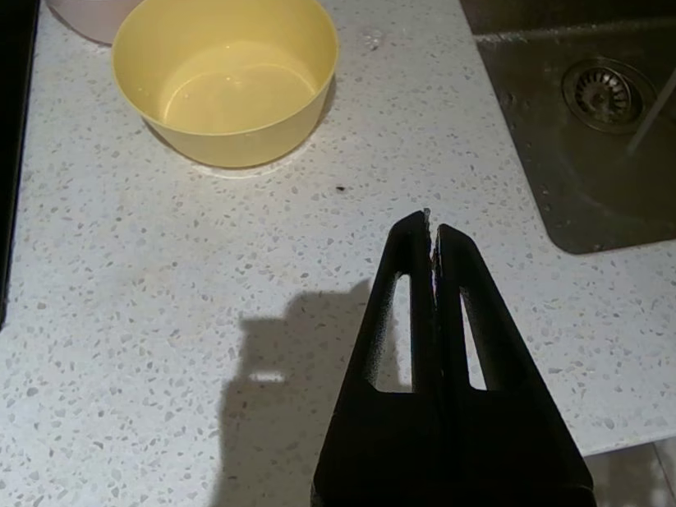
1. Would you say the surface at (x=547, y=66) or the surface at (x=293, y=231) is farther from the camera?
the surface at (x=547, y=66)
2. distance camera the surface at (x=221, y=149)
about 30 centimetres
3. Depth estimate for the surface at (x=117, y=70), please.
about 30 centimetres
4. Estimate the real-world distance between the surface at (x=135, y=39) and the surface at (x=117, y=70).
about 3 centimetres
5. Give me the depth of the surface at (x=150, y=90).
about 33 centimetres
